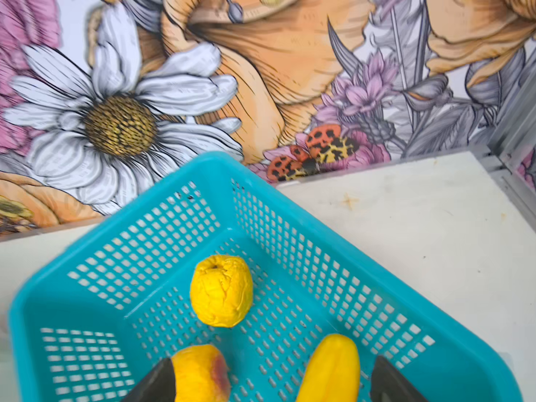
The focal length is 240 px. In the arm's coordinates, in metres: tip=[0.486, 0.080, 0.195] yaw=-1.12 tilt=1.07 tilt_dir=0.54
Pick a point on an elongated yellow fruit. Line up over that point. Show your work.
Elongated yellow fruit: at (323, 381)
Going straight down, the gripper lands at: (298, 391)
Offset right in the image: about 0.023 m
Offset up in the image: about 0.006 m
Image right, in the arm's axes = (cos(yaw), sin(yaw)) = (cos(-1.12), sin(-1.12)) = (0.436, -0.900)
Image up, in the arm's axes = (-sin(yaw), cos(yaw)) = (0.900, 0.436)
Move = offset right * image right + offset up * image up = 0.023 * (0.436, -0.900) + 0.006 * (0.900, 0.436) = (0.015, -0.018) m
Goal = tip + move = (0.486, 0.080) + (0.015, -0.018) = (0.501, 0.062) m
Distance to move = sqrt(0.015^2 + (-0.018)^2) = 0.023 m
Lined up already (within 0.02 m)? 0.023 >= 0.02, so no
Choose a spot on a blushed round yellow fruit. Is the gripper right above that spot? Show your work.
Blushed round yellow fruit: at (200, 386)
Going straight down, the gripper lands at: (298, 391)
Offset right in the image: about -0.083 m
Offset up in the image: about 0.005 m
Image right, in the arm's axes = (cos(yaw), sin(yaw)) = (cos(-1.12), sin(-1.12)) = (0.436, -0.900)
Image up, in the arm's axes = (-sin(yaw), cos(yaw)) = (0.900, 0.436)
Move = offset right * image right + offset up * image up = -0.083 * (0.436, -0.900) + 0.005 * (0.900, 0.436) = (-0.032, 0.077) m
Goal = tip + move = (0.486, 0.080) + (-0.032, 0.077) = (0.454, 0.157) m
Distance to move = sqrt((-0.032)^2 + 0.077^2) = 0.083 m
Lined up (within 0.02 m)? 0.083 >= 0.02, so no
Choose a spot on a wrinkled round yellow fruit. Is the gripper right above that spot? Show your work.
Wrinkled round yellow fruit: at (222, 291)
Going straight down, the gripper lands at: (298, 391)
Offset right in the image: about -0.067 m
Offset up in the image: about 0.079 m
Image right, in the arm's axes = (cos(yaw), sin(yaw)) = (cos(-1.12), sin(-1.12)) = (0.436, -0.900)
Image up, in the arm's axes = (-sin(yaw), cos(yaw)) = (0.900, 0.436)
Move = offset right * image right + offset up * image up = -0.067 * (0.436, -0.900) + 0.079 * (0.900, 0.436) = (0.042, 0.095) m
Goal = tip + move = (0.486, 0.080) + (0.042, 0.095) = (0.528, 0.175) m
Distance to move = sqrt(0.042^2 + 0.095^2) = 0.104 m
Lined up (within 0.02 m)? 0.104 >= 0.02, so no
